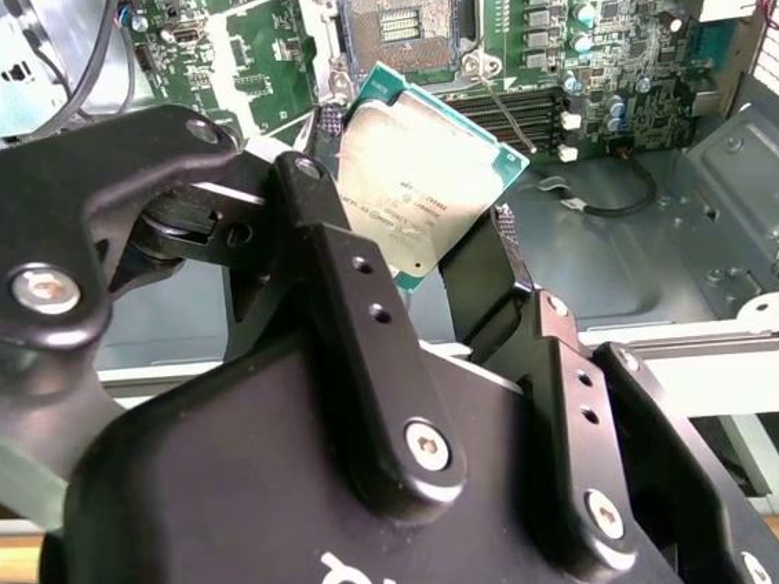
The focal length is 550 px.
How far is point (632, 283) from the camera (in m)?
0.255
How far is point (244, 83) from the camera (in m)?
0.304
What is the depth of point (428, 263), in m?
0.161
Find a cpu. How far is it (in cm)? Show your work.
Position in the image: (412, 178)
Endpoints: (341, 139), (468, 226)
Size in pixels = √((468 − 341)² + (226 − 139)²) = 154 px
Real size ≈ 4.3 cm
Depth = focal length × real size / size in pixels = 550 × 4.3 / 154 = 15.4 cm
